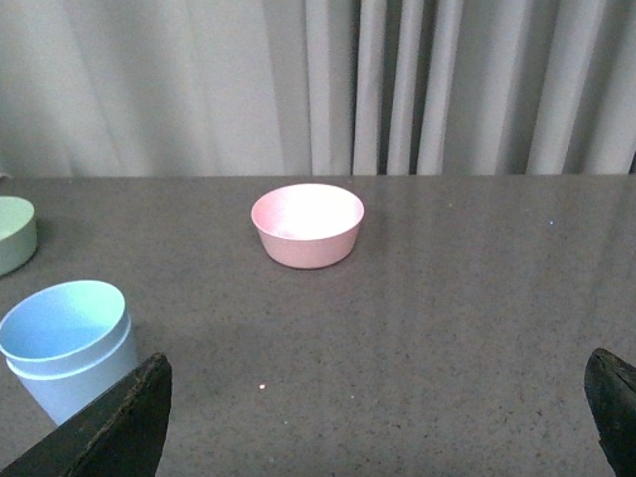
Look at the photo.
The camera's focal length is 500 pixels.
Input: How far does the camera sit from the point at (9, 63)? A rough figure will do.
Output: 0.66 metres
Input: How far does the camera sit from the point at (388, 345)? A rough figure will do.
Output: 0.42 metres
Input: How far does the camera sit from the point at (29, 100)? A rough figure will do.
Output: 0.68 metres
